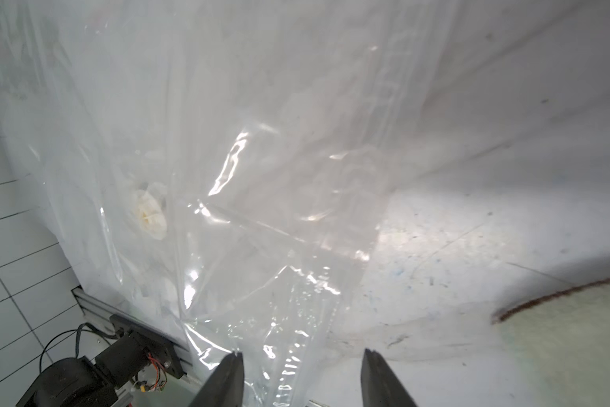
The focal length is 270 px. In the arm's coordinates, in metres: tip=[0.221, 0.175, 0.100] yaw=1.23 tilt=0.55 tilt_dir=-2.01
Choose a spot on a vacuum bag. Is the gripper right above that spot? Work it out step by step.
Vacuum bag: pixel (200, 110)
Spot straight below the gripper: (380, 251)
Gap right in the picture ≈ -0.143 m
Gap up in the picture ≈ 0.074 m
Picture right, in the arm's axes = (cos(yaw), sin(yaw)) = (cos(1.23), sin(1.23)) = (0.334, 0.942)
Picture up, in the arm's axes = (-sin(yaw), cos(yaw)) = (-0.942, 0.334)
Move = gap right × picture right + gap up × picture up = -0.143 × (0.334, 0.942) + 0.074 × (-0.942, 0.334) = (-0.117, -0.110) m
Goal = tip + move = (0.221, 0.175) + (-0.117, -0.110) = (0.104, 0.065) m
Length of the move = √((-0.117)² + (-0.110)²) = 0.161 m
Lined up (within 0.02 m)? 0.161 ≥ 0.02, so no
